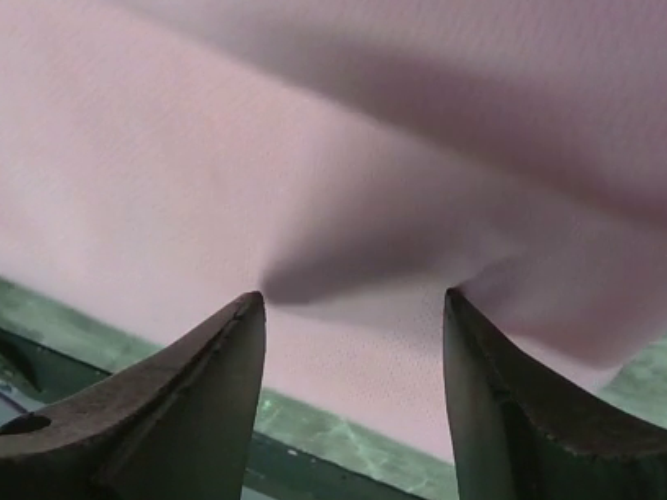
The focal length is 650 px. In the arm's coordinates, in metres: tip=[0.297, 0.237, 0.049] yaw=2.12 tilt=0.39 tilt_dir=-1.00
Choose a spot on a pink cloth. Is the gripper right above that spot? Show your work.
Pink cloth: at (563, 75)
Spot straight below the gripper: (351, 307)
Error right in the image ≈ 0.033 m
Error up in the image ≈ 0.075 m
Image right, in the arm's axes = (cos(yaw), sin(yaw)) = (cos(2.12), sin(2.12)) = (-0.522, 0.853)
Image up, in the arm's axes = (-sin(yaw), cos(yaw)) = (-0.853, -0.522)
Move = error right × image right + error up × image up = 0.033 × (-0.522, 0.853) + 0.075 × (-0.853, -0.522) = (-0.081, -0.011) m
Goal = tip + move = (0.297, 0.237) + (-0.081, -0.011) = (0.216, 0.226) m
Length of the move = √((-0.081)² + (-0.011)²) = 0.082 m
Lined up (within 0.02 m)? 0.082 ≥ 0.02, so no
